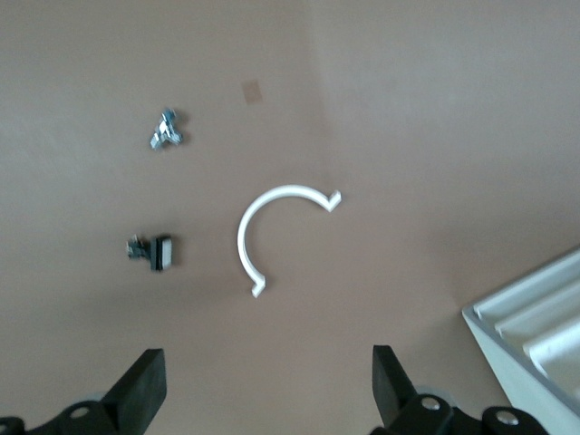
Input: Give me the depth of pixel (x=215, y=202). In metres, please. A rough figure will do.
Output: 0.52
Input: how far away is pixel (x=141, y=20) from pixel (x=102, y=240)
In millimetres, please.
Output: 319
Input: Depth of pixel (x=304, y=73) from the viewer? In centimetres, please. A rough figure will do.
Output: 49
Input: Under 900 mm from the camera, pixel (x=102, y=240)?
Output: yep
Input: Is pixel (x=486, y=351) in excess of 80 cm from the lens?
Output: nope
